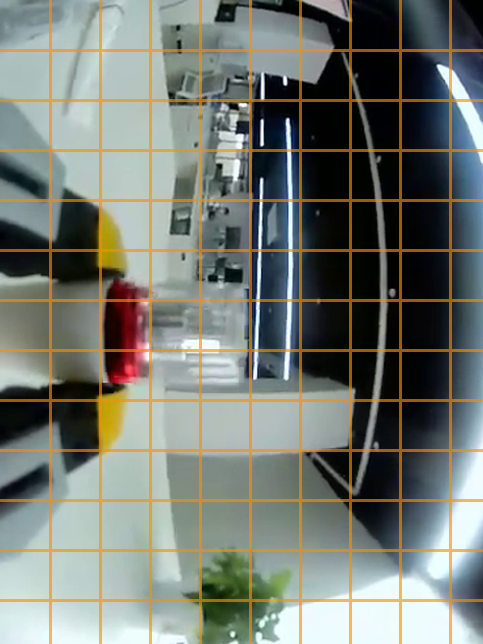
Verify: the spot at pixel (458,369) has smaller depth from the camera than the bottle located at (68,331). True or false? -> false
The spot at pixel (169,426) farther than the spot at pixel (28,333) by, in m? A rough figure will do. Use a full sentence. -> The distance from the camera to the spot at pixel (169,426) minus the distance to the spot at pixel (28,333) comes out to 2.4 metres.
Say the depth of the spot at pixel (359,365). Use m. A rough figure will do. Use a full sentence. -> By my estimate, the spot at pixel (359,365) is 2.9 metres from the camera.
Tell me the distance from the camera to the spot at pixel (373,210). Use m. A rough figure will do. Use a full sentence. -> The z-distance from the camera to the spot at pixel (373,210) is 2.6 metres.
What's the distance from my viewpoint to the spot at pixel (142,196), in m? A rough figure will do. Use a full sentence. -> The photo places the spot at pixel (142,196) at a depth of 0.5 metres.
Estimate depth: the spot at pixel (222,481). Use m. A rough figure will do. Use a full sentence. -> The spot at pixel (222,481) is at a depth of 2.9 metres.
